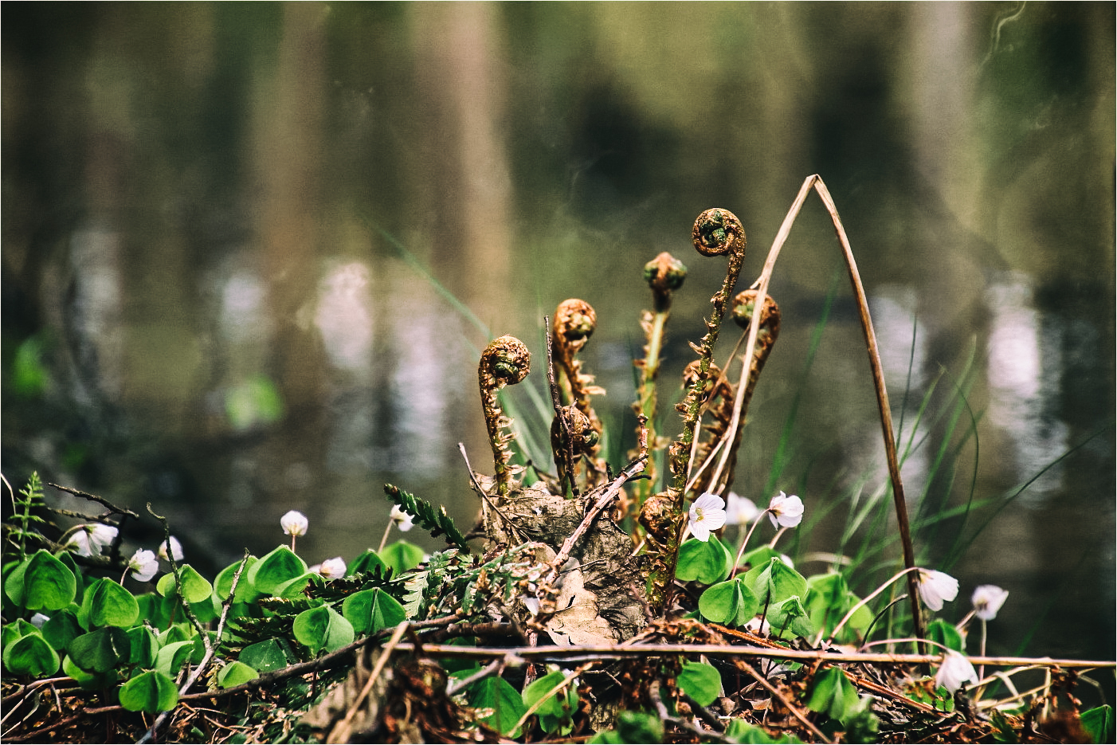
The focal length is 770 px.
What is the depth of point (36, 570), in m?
0.290
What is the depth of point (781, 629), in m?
0.284
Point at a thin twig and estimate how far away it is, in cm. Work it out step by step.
Location: (872, 366)
Edge pixels: (799, 191), (922, 637)
Apparent span = sqrt((922 - 799)^2 + (637 - 191)^2) = 463 px
True span ≈ 18.0 cm
Depth = focal length * true span / apparent span = 770 * 18.0 / 463 = 29.9 cm
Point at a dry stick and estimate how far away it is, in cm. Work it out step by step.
Location: (715, 649)
Edge pixels: (199, 696), (1111, 662)
Apparent span = sqrt((1111 - 199)^2 + (696 - 662)^2) = 913 px
True span ≈ 27.4 cm
Depth = focal length * true span / apparent span = 770 * 27.4 / 913 = 23.1 cm
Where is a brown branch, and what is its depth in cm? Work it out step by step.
Location: (95, 499)
Edge pixels: (47, 481), (139, 516)
Apparent span = sqrt((139 - 47)^2 + (516 - 481)^2) = 98 px
True span ≈ 3.7 cm
Depth = focal length * true span / apparent span = 770 * 3.7 / 98 = 29.1 cm
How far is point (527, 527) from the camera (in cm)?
28.5
